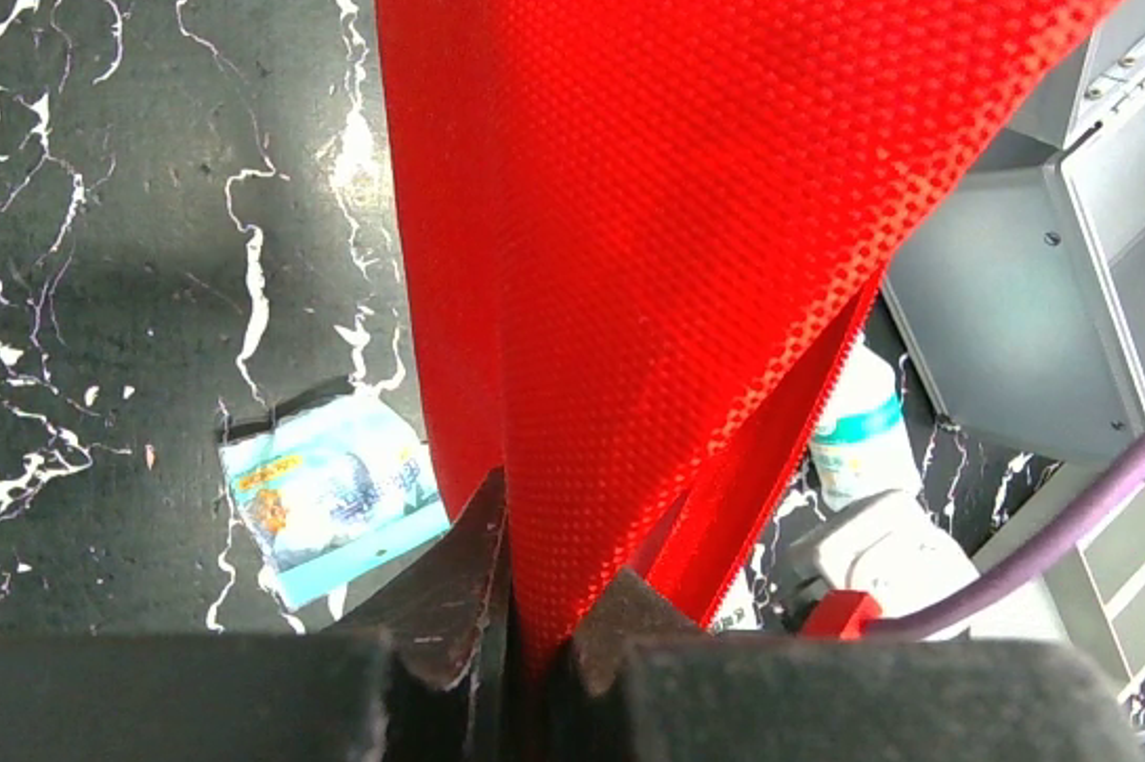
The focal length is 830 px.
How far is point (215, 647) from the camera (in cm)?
3.3
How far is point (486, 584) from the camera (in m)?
0.09
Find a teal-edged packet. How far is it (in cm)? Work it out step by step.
Location: (332, 485)
Opposite edges: (298, 412), (375, 566)
Apparent size = √((375 - 298)² + (566 - 412)²) = 172 px
Real size ≈ 6.7 cm
Distance = focal length × real size / apparent size = 830 × 6.7 / 172 = 32.3 cm
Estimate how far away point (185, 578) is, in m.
0.31
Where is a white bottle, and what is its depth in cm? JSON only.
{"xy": [860, 441], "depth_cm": 37.0}
